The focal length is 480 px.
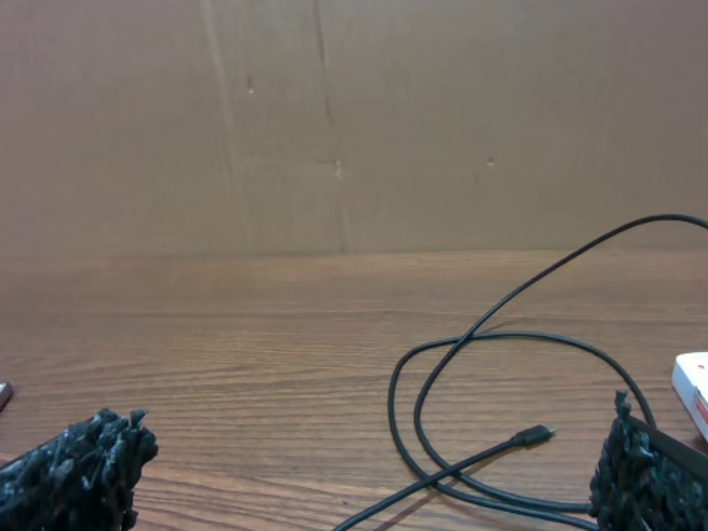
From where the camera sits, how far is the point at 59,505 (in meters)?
0.074

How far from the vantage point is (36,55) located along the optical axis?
0.652 meters

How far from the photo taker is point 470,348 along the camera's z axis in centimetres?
43.0

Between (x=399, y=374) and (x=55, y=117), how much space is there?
0.612 metres

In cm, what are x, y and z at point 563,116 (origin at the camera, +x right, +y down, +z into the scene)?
(23.9, -17.0, 53.3)

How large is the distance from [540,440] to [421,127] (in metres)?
0.384

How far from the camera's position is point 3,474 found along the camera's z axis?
0.070 meters

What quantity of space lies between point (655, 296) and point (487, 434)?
0.862ft

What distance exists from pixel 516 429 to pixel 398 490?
3.80 inches

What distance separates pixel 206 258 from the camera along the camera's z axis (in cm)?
70.7

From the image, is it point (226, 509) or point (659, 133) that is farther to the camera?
point (659, 133)

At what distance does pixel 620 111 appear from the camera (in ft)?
1.698

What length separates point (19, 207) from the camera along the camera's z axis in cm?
76.2

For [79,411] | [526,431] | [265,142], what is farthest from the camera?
[265,142]

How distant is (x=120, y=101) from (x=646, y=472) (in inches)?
28.50

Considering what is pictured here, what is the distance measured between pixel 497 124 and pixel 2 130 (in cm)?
69.8

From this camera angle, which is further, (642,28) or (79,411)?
(642,28)

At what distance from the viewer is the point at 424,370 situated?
41.0cm

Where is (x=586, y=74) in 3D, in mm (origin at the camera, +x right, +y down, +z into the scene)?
(255, -209, 511)

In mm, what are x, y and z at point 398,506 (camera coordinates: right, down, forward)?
(28, 148, 294)

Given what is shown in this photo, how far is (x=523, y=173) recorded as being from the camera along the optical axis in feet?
1.866

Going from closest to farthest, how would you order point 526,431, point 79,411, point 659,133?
point 526,431
point 79,411
point 659,133

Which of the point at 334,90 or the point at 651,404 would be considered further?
the point at 334,90
